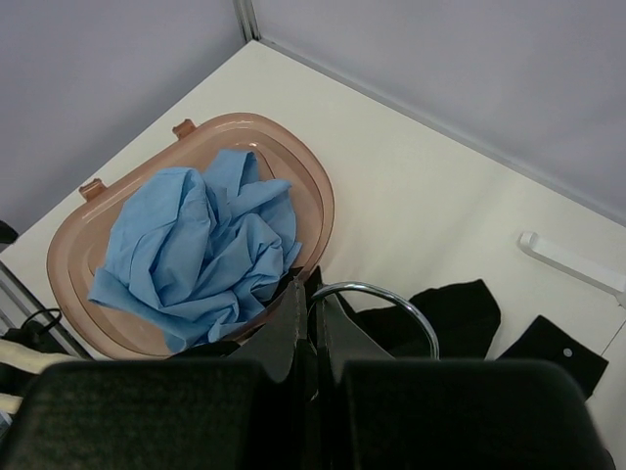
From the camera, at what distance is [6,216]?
71.4cm

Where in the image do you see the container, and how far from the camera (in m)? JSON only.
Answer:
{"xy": [326, 196], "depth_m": 0.577}

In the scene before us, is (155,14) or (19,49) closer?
(19,49)

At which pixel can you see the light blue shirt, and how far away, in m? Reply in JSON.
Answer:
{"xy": [196, 255], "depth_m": 0.496}

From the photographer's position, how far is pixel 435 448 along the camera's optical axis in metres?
0.030

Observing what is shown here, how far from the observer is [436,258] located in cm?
64.0

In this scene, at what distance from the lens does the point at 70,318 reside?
514 mm

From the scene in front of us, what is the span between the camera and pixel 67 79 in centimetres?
66.3

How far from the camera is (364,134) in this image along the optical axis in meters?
0.764

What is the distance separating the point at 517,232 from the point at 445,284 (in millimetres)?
162

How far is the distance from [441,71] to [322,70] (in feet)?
0.941

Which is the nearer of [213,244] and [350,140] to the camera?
[213,244]

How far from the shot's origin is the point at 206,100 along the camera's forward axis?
83.1 cm

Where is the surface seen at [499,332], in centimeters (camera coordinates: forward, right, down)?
(58.1, 27.8, 14.2)

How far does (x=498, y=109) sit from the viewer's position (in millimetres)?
656

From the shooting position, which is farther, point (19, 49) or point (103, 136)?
point (103, 136)

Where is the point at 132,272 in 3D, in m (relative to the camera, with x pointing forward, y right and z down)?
(0.472, -0.229, 0.041)

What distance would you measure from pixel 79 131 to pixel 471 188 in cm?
75.0

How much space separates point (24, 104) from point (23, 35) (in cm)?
10.8
